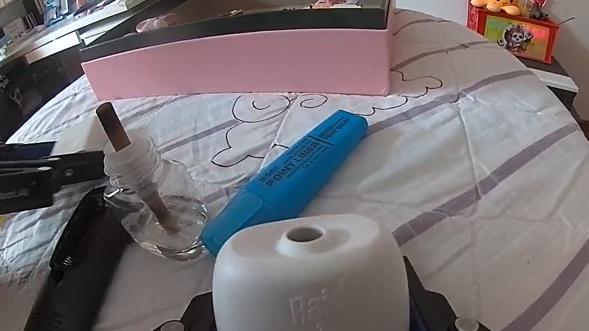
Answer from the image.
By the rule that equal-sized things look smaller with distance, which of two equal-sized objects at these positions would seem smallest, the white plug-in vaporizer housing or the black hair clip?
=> the black hair clip
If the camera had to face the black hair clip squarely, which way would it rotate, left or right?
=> left
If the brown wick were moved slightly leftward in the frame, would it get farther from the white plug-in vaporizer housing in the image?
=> yes
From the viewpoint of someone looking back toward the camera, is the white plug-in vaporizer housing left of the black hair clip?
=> yes
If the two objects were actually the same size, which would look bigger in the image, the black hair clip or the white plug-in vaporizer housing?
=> the white plug-in vaporizer housing
